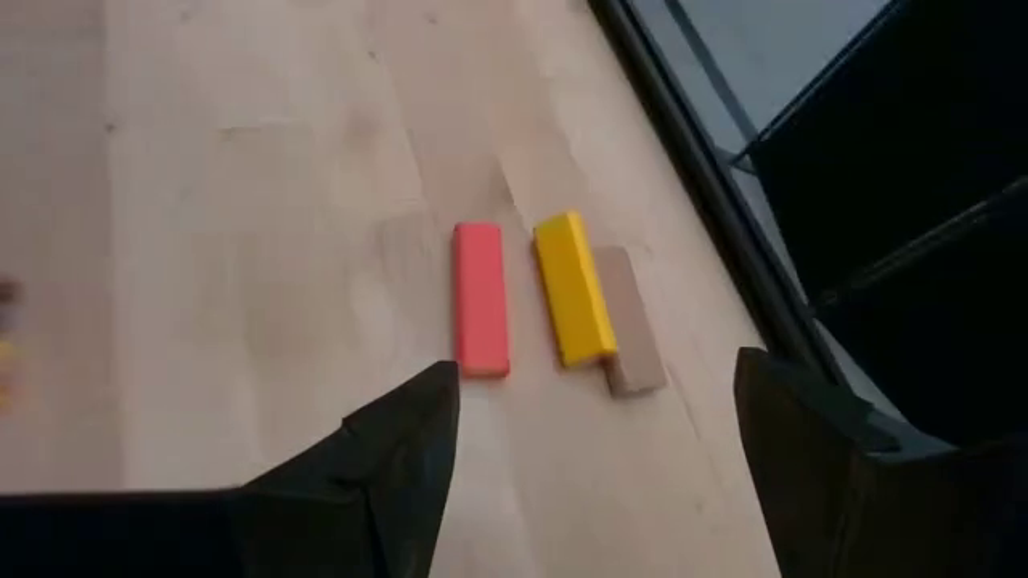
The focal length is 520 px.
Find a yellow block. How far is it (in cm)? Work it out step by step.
Position in the image: (583, 329)
Endpoints: (556, 217), (590, 359)
Span in the image = √((590 − 556)² + (359 − 217)²) = 146 px
True span ≈ 7.3 cm
Distance = focal length × true span / span in the image = 520 × 7.3 / 146 = 26.0 cm
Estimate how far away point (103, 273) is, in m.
0.215
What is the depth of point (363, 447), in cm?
6.9
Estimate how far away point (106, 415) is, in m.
0.194
